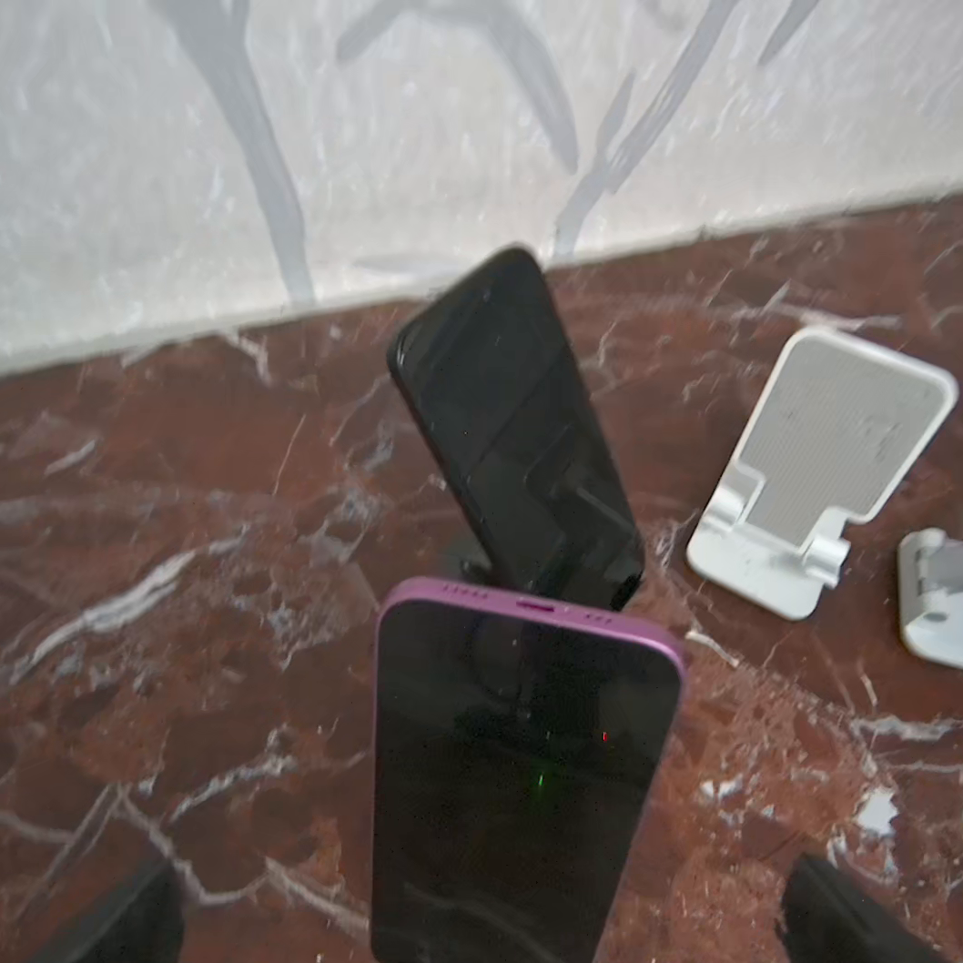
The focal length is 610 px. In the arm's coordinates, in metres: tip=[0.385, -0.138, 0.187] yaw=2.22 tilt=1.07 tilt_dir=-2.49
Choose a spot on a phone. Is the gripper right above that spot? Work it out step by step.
Phone: at (483, 366)
Spot straight below the gripper: (490, 937)
Error right in the picture ≈ 0.001 m
Error up in the picture ≈ 0.151 m
Picture right, in the arm's axes = (cos(yaw), sin(yaw)) = (cos(2.22), sin(2.22)) = (-0.605, 0.797)
Picture up, in the arm's axes = (-sin(yaw), cos(yaw)) = (-0.797, -0.605)
Move = error right × picture right + error up × picture up = 0.001 × (-0.605, 0.797) + 0.151 × (-0.797, -0.605) = (-0.121, -0.091) m
Target = tip + move = (0.385, -0.138) + (-0.121, -0.091) = (0.264, -0.229) m
Length of the move = √((-0.121)² + (-0.091)²) = 0.151 m
Lined up (within 0.02 m)? 0.151 ≥ 0.02, so no
